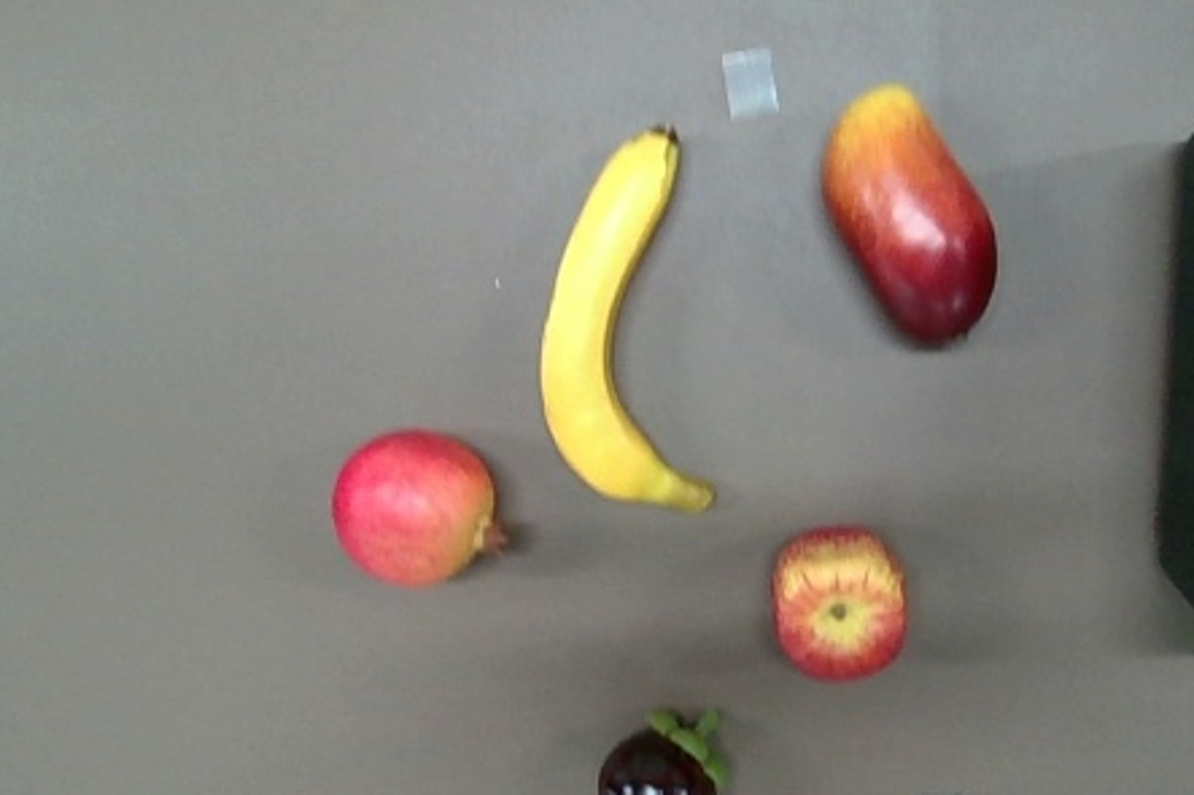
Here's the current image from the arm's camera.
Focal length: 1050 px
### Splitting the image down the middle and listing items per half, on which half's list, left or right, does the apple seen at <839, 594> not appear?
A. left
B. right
A

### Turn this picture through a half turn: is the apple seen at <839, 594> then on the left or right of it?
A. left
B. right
A

